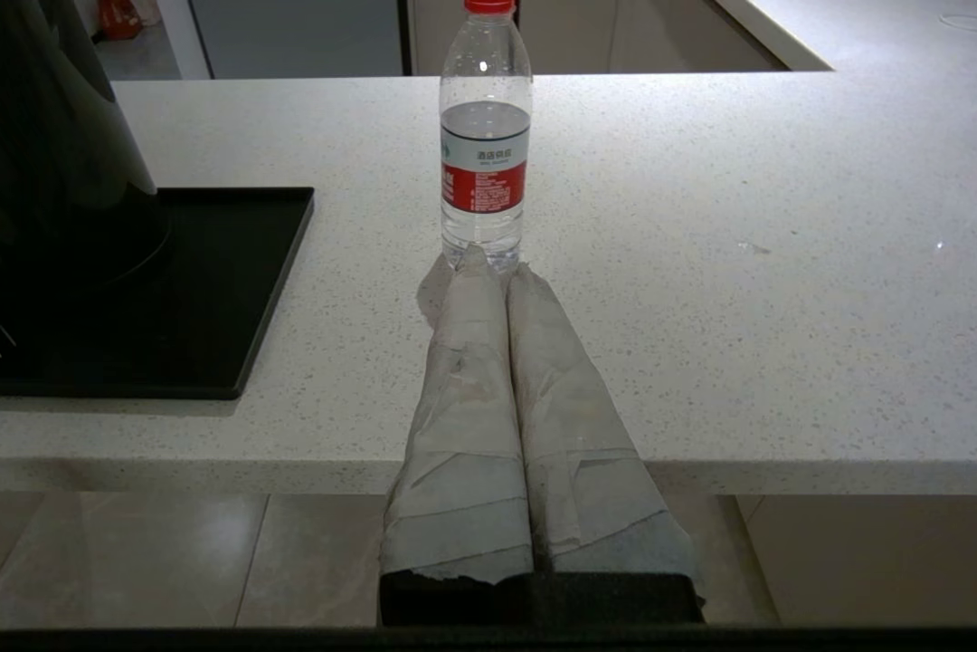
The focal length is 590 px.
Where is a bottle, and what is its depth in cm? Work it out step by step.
Position in the image: (484, 89)
Edge pixels: (441, 135), (528, 135)
Size in pixels = 528 − 441 = 87 px
Physical size ≈ 6.0 cm
Distance from the camera = focal length × physical size ÷ size in pixels = 590 × 6.0 ÷ 87 = 40.7 cm
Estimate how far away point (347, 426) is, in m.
0.37
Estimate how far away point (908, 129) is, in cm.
64.2
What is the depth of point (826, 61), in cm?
79.5
